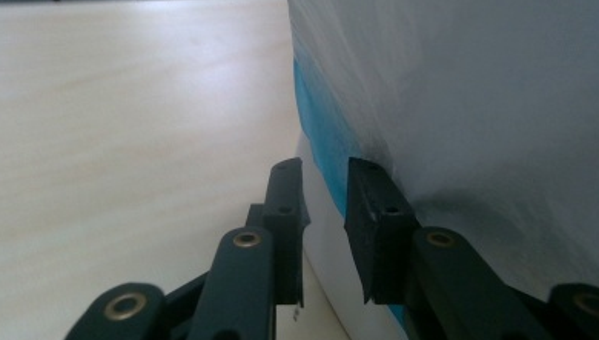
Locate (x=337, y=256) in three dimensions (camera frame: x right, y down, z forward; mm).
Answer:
(19, 43, 169)

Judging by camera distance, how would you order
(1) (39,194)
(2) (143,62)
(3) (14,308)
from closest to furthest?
(3) (14,308) < (1) (39,194) < (2) (143,62)

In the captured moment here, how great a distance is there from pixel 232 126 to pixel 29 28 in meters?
0.183

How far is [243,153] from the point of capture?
0.724 ft

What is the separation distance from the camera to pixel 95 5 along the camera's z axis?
11.51 inches

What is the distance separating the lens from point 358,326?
0.526ft

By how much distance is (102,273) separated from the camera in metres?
0.155

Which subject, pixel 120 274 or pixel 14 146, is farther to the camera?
pixel 14 146

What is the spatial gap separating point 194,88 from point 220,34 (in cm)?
8.5

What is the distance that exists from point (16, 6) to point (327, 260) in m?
0.321

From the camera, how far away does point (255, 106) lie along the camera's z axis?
251mm

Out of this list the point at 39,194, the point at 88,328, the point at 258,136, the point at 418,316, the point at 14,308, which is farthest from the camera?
the point at 258,136

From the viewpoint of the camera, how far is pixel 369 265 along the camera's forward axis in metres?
0.083

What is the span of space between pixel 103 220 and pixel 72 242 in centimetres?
1.6

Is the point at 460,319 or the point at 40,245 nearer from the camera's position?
the point at 460,319

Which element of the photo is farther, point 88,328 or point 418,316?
point 418,316

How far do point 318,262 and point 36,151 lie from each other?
0.563 feet

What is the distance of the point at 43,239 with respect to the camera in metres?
0.158

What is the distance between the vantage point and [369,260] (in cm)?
8.2

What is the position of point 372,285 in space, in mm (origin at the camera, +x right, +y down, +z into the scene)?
(18, 28, 82)

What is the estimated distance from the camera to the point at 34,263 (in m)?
0.151

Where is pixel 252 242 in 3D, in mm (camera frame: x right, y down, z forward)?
(-10, 15, 69)

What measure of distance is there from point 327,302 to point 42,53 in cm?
26.3
